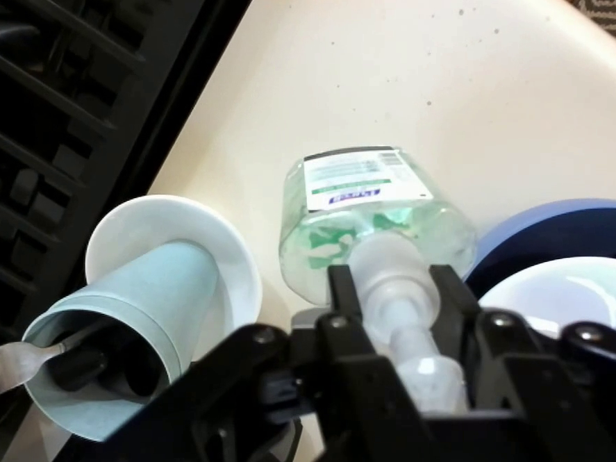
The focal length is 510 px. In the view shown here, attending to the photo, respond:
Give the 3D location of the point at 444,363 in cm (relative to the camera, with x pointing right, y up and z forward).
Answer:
(3.3, -3.2, 12.5)

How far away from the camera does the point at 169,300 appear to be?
11.73 inches

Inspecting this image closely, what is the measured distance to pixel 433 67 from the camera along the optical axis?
0.34m

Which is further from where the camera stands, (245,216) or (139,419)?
(245,216)

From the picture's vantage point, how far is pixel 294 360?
119 millimetres

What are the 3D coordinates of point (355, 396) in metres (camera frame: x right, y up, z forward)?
(0.008, -0.030, 0.092)

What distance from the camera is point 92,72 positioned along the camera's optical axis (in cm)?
37.0

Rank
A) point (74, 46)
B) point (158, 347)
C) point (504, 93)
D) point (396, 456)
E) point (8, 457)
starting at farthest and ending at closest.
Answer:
point (8, 457) > point (74, 46) > point (504, 93) > point (158, 347) > point (396, 456)

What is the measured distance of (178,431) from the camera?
0.292ft

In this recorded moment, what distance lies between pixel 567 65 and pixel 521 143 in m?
0.05

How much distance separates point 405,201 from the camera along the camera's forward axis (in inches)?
7.24

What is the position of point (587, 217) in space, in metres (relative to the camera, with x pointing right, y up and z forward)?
(0.169, 0.008, 0.311)

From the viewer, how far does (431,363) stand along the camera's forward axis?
0.12 m

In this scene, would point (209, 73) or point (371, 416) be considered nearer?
point (371, 416)

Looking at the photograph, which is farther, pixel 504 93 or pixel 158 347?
pixel 504 93

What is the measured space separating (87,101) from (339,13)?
0.19m

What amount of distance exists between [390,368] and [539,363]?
30mm

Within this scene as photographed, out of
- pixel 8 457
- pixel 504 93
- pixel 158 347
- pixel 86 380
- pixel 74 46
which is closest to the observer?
pixel 158 347

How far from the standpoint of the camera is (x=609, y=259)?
29.5 cm

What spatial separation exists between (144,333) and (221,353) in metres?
0.17

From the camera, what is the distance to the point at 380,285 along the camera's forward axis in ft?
0.50

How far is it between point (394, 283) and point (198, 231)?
254 mm

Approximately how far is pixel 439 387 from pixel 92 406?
0.832ft
